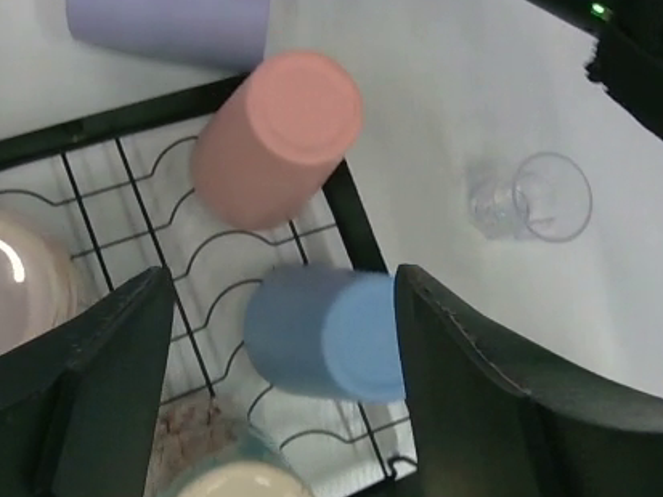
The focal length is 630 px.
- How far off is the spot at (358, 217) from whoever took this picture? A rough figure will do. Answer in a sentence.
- Seen from the camera, the spot at (358, 217) lies at a depth of 41 cm.
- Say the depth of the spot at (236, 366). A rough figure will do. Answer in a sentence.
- The estimated depth of the spot at (236, 366) from the camera is 41 cm.
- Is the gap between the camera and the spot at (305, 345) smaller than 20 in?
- yes
